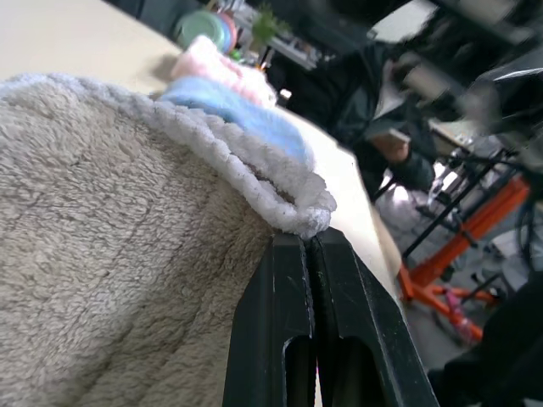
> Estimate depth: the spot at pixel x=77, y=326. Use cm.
8.3 cm
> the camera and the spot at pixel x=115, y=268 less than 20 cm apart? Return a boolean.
true
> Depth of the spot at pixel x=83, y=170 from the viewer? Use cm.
9.5 cm
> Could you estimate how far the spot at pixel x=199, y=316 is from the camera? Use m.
0.092 m
